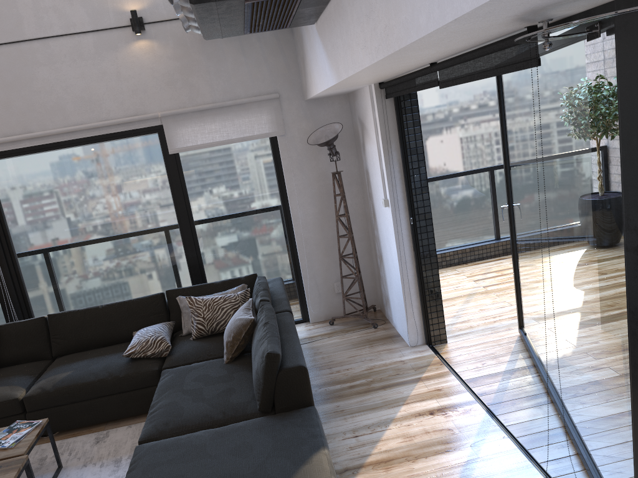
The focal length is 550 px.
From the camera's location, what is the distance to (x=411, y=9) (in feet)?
5.71

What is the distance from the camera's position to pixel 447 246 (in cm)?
652

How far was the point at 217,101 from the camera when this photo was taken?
189 inches

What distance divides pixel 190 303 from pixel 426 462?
7.30 feet

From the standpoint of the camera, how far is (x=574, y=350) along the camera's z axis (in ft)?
9.00

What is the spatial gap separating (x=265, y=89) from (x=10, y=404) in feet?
10.3

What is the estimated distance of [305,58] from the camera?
4.30 meters

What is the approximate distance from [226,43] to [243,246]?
1788 mm

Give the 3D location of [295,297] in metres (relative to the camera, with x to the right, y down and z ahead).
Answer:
(-0.23, 0.49, 5.32)

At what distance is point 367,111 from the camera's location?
430 centimetres

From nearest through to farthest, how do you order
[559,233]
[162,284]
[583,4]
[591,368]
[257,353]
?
[583,4] < [591,368] < [559,233] < [257,353] < [162,284]

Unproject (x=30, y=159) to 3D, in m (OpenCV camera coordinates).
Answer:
(-2.49, -0.76, 4.75)

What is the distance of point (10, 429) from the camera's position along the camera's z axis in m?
3.33

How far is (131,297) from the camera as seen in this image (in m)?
5.11

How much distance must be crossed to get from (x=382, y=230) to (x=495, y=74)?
95.4 inches

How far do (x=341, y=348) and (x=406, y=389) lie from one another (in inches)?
37.2

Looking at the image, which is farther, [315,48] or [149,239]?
[149,239]

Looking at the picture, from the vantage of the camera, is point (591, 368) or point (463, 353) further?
point (463, 353)

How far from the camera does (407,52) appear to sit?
211 cm

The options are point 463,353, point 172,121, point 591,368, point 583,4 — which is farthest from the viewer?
point 172,121

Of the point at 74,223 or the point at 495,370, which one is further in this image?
the point at 74,223

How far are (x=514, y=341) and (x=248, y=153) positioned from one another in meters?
2.76

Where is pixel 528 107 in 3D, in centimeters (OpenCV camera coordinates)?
(117, -79, 310)
